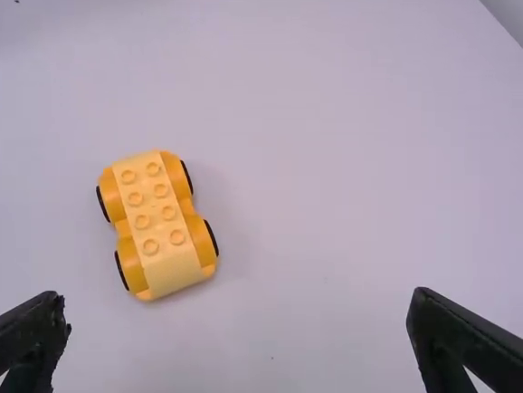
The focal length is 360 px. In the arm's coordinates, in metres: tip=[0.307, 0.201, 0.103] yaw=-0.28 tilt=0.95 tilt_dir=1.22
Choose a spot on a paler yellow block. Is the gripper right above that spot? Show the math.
Paler yellow block: at (167, 253)
Spot straight below the gripper: (215, 344)
Offset right in the image ~ -0.029 m
Offset up in the image ~ 0.045 m
Image right, in the arm's axes = (cos(yaw), sin(yaw)) = (cos(-0.28), sin(-0.28)) = (0.961, -0.276)
Image up, in the arm's axes = (-sin(yaw), cos(yaw)) = (0.276, 0.961)
Move = offset right * image right + offset up * image up = -0.029 * (0.961, -0.276) + 0.045 * (0.276, 0.961) = (-0.015, 0.051) m
New position = tip + move = (0.307, 0.201) + (-0.015, 0.051) = (0.292, 0.252) m
Distance to move = sqrt((-0.015)**2 + 0.051**2) = 0.053 m
Lined up (within 0.02 m)? 0.053 >= 0.02, so no
